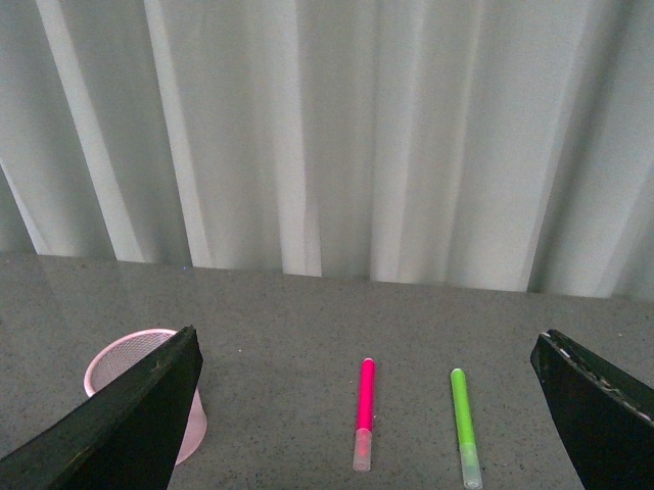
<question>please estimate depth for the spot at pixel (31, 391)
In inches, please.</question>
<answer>17.8 in.</answer>
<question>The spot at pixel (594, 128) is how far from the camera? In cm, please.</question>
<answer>50.7 cm.</answer>
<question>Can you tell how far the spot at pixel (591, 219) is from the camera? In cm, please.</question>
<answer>54.7 cm.</answer>
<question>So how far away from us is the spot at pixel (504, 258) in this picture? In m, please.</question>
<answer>0.587 m.</answer>
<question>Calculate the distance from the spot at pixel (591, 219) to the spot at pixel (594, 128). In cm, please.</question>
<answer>12.2 cm.</answer>
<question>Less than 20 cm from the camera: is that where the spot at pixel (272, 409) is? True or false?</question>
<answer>False.</answer>
